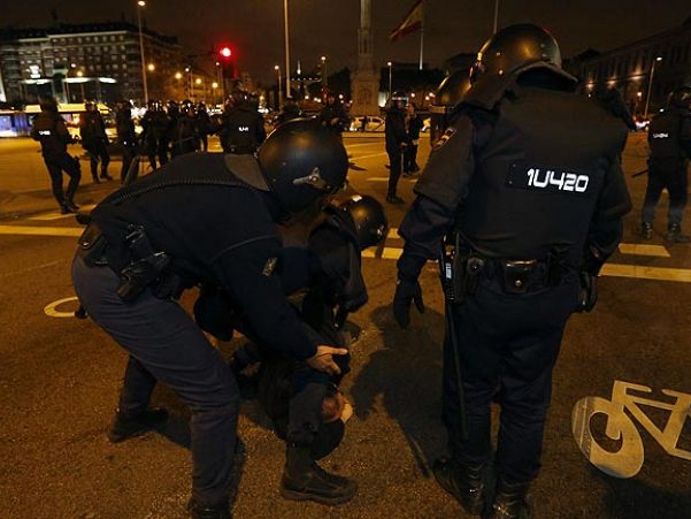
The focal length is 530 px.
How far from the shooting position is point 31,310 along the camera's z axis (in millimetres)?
4858

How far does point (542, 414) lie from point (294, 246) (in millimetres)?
1336

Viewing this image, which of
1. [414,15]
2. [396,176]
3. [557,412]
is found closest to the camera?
[557,412]

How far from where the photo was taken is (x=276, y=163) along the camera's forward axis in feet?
6.74

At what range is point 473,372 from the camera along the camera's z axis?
2.35m

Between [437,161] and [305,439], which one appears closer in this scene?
[437,161]

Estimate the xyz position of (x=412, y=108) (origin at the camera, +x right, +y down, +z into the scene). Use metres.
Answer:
(1.64, -3.70, 12.98)

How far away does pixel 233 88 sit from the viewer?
11.4m

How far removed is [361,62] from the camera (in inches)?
1519

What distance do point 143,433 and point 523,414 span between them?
81.1 inches

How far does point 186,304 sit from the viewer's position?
5.10 m

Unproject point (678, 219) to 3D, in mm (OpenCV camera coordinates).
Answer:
(4520, -546, 7076)

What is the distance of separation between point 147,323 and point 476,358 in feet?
4.53

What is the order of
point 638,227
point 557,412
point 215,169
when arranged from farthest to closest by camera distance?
point 638,227, point 557,412, point 215,169

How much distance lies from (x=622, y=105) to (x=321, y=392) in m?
1.91

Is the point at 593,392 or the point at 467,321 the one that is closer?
the point at 467,321

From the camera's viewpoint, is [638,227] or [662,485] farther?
[638,227]

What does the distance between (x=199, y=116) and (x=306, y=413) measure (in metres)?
14.5

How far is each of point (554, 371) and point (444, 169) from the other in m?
2.22

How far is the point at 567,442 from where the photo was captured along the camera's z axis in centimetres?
286

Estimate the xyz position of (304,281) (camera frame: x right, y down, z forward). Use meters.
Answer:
(-0.20, 0.11, 2.57)

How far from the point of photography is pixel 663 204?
9821mm

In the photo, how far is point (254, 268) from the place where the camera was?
1909 millimetres
